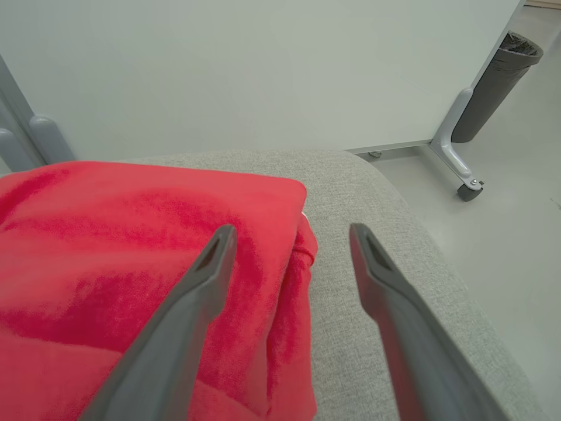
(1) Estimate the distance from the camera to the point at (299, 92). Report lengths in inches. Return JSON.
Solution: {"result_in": 22.4}
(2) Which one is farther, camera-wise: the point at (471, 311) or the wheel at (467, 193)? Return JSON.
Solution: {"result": "wheel at (467, 193)"}
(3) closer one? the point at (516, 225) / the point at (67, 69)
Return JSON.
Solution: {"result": "point at (67, 69)"}
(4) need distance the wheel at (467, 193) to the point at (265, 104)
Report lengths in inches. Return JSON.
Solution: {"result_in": 25.9}
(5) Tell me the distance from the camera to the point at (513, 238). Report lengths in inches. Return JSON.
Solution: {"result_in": 30.1}
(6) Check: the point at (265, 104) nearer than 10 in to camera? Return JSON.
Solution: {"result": false}
